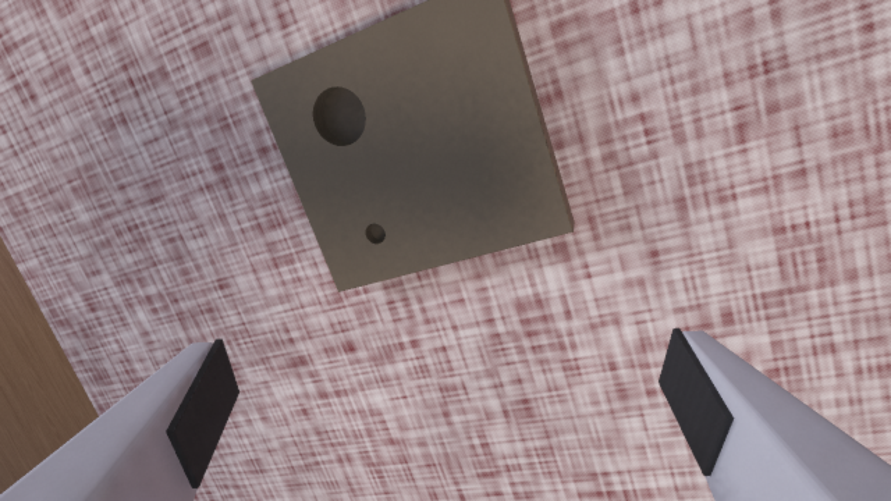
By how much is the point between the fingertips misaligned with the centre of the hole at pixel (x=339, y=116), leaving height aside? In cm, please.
9.7
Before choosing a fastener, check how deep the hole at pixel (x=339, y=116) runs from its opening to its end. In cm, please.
1.1
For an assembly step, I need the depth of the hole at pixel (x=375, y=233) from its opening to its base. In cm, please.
0.7
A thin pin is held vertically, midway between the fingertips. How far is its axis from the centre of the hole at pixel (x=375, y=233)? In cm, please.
7.7
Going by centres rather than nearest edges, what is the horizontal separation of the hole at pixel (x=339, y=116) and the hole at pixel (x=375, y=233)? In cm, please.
5.8
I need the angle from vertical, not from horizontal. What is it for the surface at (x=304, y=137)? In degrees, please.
90
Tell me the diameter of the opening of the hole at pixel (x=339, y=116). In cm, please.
2.7
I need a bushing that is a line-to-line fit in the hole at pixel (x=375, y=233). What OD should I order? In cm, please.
1.1
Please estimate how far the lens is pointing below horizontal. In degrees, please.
66
